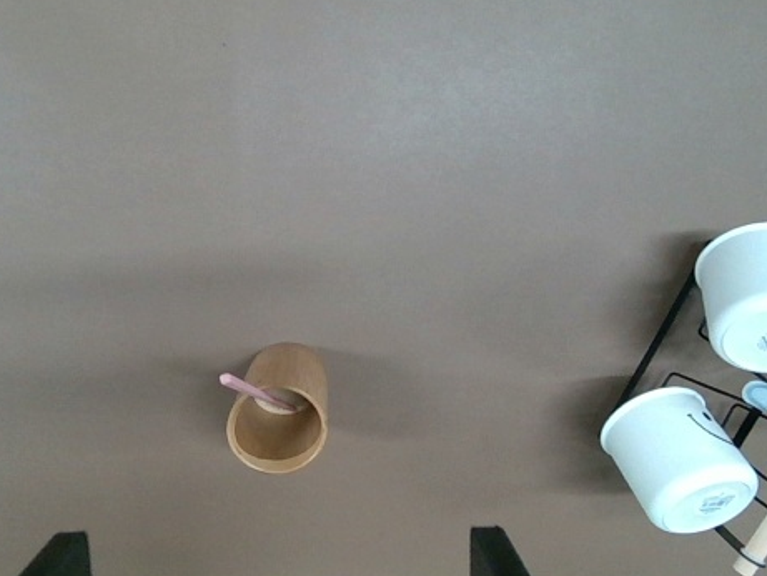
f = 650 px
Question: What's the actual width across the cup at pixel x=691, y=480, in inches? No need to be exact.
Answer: 3 in

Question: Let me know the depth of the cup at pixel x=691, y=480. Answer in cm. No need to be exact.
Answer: 49 cm

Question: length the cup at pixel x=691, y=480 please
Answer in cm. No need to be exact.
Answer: 12 cm

